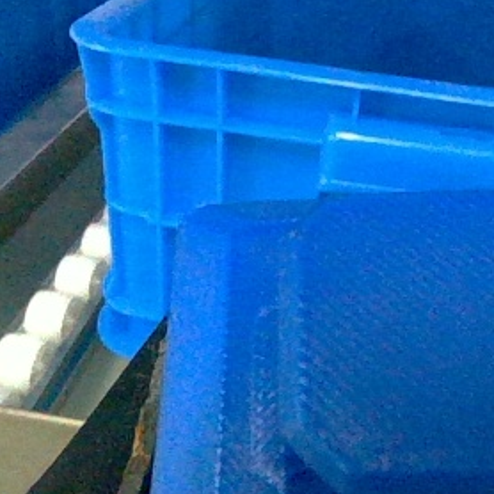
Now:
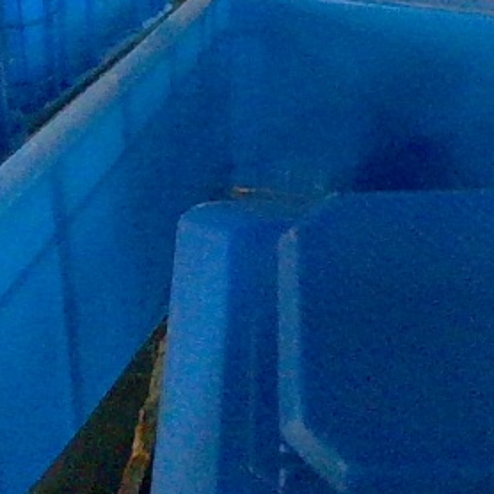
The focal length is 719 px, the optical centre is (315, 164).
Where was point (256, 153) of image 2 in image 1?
[290, 43]
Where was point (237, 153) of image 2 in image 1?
[275, 43]
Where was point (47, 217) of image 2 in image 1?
[184, 4]
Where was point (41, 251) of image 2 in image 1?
[181, 23]
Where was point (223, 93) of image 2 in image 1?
out of view
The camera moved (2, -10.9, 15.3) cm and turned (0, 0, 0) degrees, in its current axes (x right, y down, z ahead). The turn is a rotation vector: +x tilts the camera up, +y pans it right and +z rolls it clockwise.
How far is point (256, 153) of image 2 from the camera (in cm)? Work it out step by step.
Same point in image 1: (290, 43)
Lens distortion: small
Without the rotation = (290, 43) rotated by (0, 0, 0) degrees = (290, 43)
Disparity in y = 43 - 153 = -110 px
Pixels from centre = 43 - 164 = -121 px
Depth = (focal length * move down - pixels from centre * move ahead) / disparity = (719 * (-10.9) - (-121) * 15.3) / (-110) = (-7837.1 - (-1851.3)) / (-110) = -5985.8 / (-110) = 54.4 cm
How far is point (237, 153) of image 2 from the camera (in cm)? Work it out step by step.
Same point in image 1: (275, 43)
Lens distortion: small
Without the rotation = (275, 43) rotated by (0, 0, 0) degrees = (275, 43)
Disparity in y = 43 - 153 = -110 px
Pixels from centre = 43 - 164 = -121 px
Depth = (focal length * move down - pixels from centre * move ahead) / disparity = (719 * (-10.9) - (-121) * 15.3) / (-110) = (-7837.1 - (-1851.3)) / (-110) = -5985.8 / (-110) = 54.4 cm
